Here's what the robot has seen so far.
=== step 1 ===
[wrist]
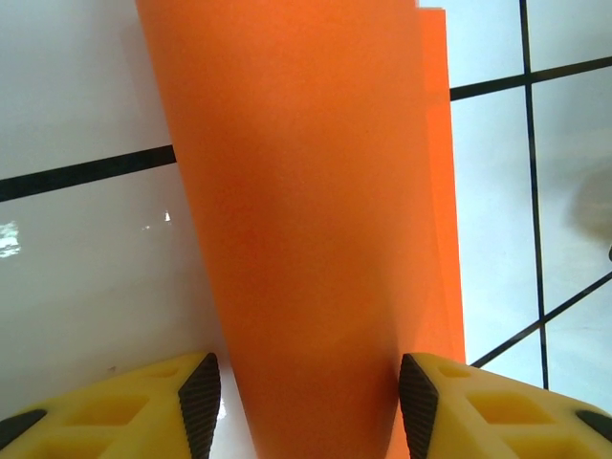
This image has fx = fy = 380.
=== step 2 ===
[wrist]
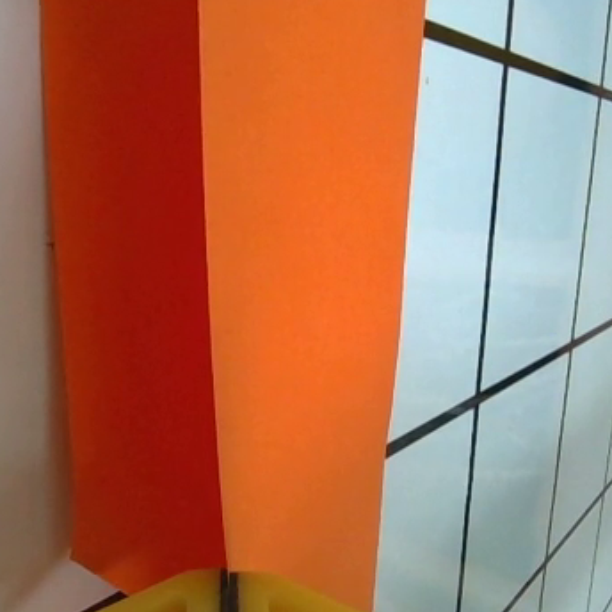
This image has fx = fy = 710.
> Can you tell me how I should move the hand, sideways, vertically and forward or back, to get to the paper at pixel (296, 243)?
1.1 centimetres right, 3.7 centimetres up and 4.1 centimetres forward in the hand's frame.
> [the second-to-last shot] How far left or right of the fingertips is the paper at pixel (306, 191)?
About 0.1 centimetres left.
